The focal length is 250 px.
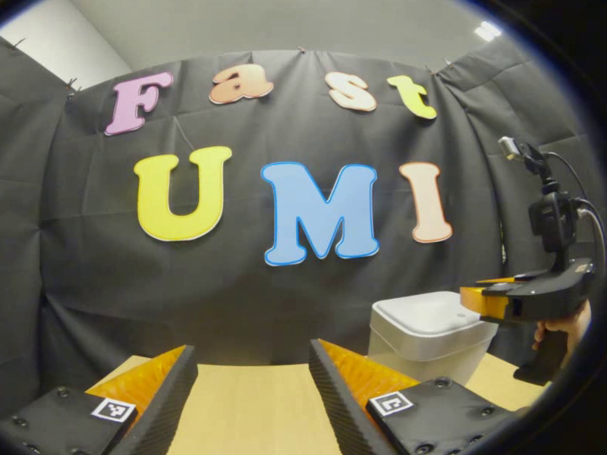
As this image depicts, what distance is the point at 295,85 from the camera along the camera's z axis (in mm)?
681

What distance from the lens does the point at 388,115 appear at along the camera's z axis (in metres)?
0.701

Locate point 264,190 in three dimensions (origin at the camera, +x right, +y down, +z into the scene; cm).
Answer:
(-10.3, -11.3, 64.2)

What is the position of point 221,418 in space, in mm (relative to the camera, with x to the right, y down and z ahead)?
(-143, 477, 353)

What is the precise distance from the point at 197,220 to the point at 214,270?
0.161m

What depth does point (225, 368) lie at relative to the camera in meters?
0.581

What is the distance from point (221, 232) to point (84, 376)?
90.6cm

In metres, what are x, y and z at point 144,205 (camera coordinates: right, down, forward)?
(-0.448, -0.079, 0.583)

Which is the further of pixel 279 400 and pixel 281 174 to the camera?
pixel 281 174

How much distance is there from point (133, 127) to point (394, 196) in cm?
87.8

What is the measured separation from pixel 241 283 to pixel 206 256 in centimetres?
12.6

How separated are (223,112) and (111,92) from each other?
54.7 centimetres

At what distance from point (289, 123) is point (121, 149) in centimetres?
55.9

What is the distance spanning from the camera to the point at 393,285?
0.657 meters

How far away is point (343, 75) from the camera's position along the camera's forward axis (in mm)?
716

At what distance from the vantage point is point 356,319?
65.2 cm

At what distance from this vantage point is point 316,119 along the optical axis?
26.83 inches

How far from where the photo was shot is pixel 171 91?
63.7 cm

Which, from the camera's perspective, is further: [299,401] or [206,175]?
[206,175]

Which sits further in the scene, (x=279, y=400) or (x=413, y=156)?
(x=413, y=156)

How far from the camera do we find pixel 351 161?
682 mm
